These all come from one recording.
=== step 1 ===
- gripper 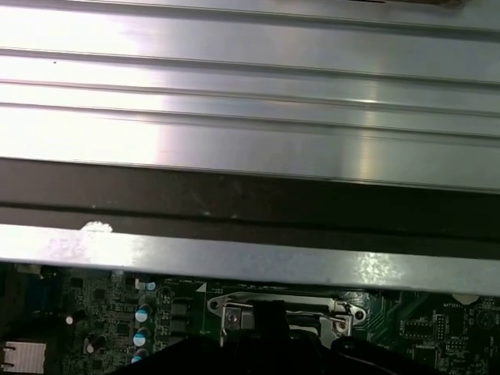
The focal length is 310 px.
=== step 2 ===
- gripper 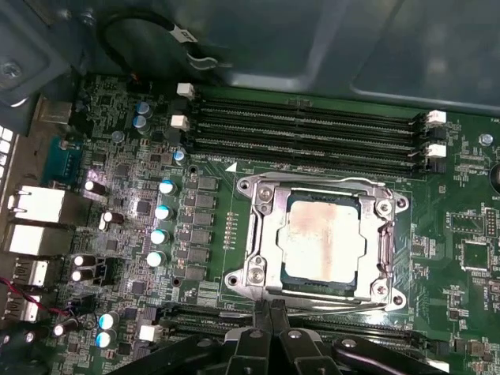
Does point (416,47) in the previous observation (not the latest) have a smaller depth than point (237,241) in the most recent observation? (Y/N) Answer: N
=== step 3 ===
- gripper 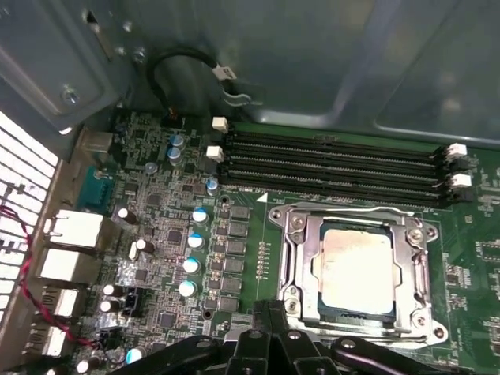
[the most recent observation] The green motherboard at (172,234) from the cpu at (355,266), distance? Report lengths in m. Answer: about 0.108 metres
